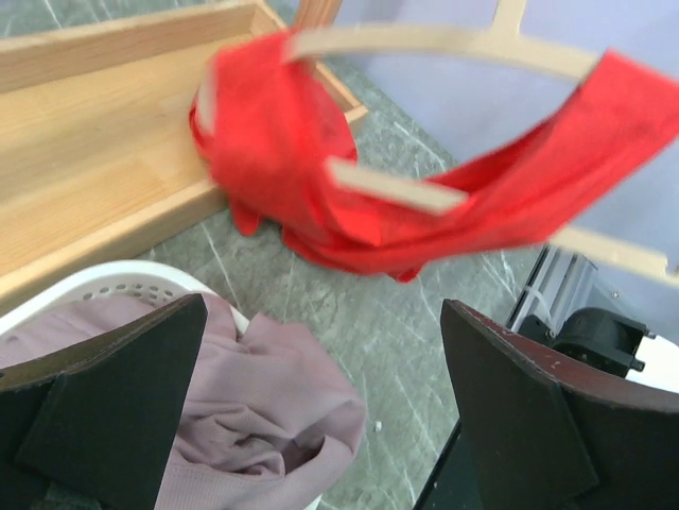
Q: Please identify whether the white basket at (154,282) or the mauve cloth at (272,425) is closer to the gripper's fingertips.
A: the mauve cloth
Q: what's the camera-frame offset from the garment at (272,142) to the white basket at (154,282) (left/right, up/down, forward/back)?
A: left 9.1 centimeters, then down 11.1 centimeters, then back 0.8 centimeters
